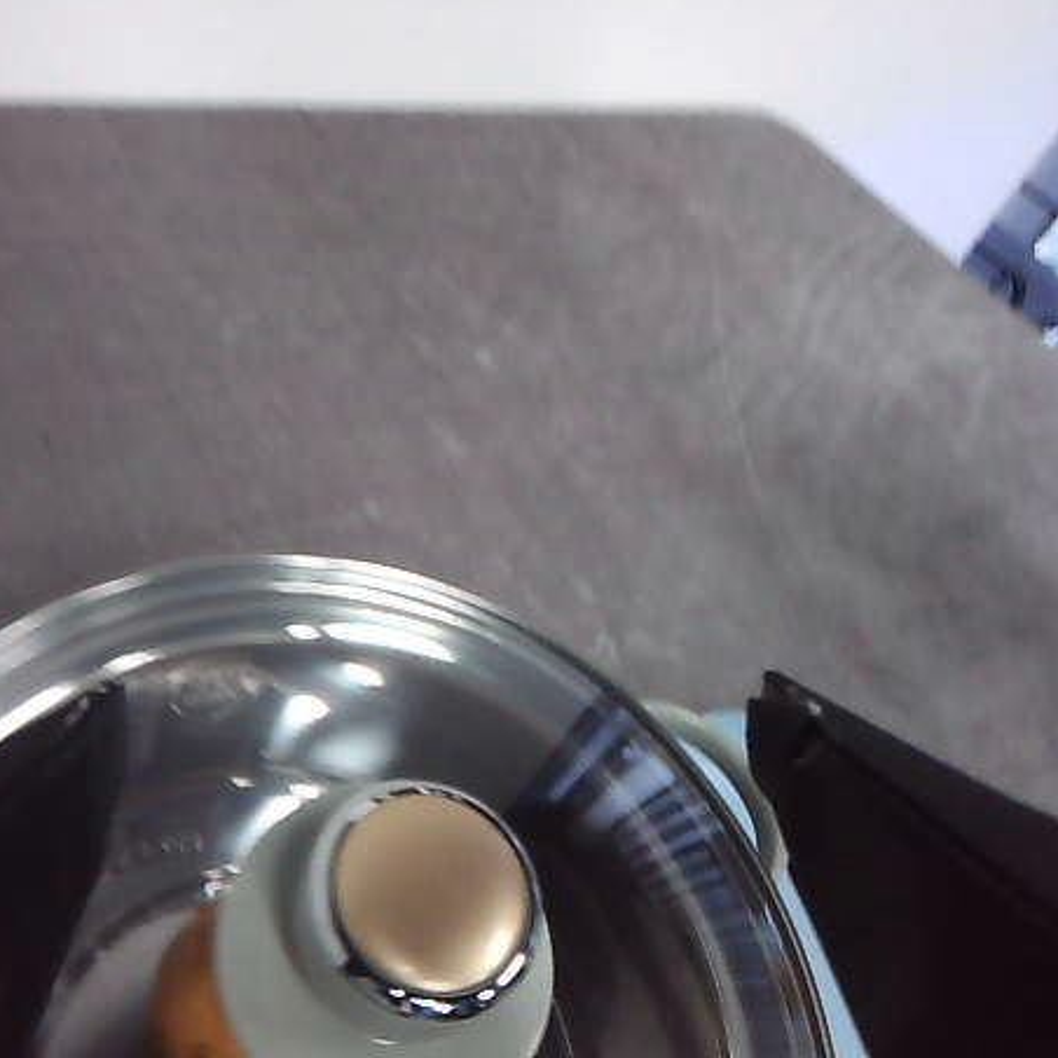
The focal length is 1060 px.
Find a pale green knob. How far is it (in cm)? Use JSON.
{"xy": [424, 904], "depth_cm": 20.4}
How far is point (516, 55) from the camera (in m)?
0.843
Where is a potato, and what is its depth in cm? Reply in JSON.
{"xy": [183, 995], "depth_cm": 28.3}
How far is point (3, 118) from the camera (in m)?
0.651
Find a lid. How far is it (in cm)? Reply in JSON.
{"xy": [310, 710], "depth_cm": 33.4}
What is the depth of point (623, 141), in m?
0.909
